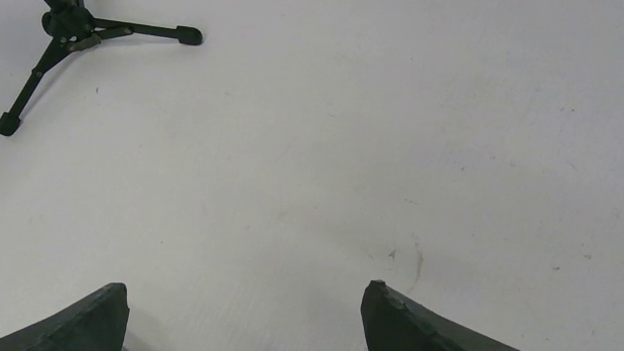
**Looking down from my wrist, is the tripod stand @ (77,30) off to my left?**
yes

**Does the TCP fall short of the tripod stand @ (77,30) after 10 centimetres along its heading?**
yes

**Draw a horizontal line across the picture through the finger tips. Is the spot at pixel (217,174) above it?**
yes

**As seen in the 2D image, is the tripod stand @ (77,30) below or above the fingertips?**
above

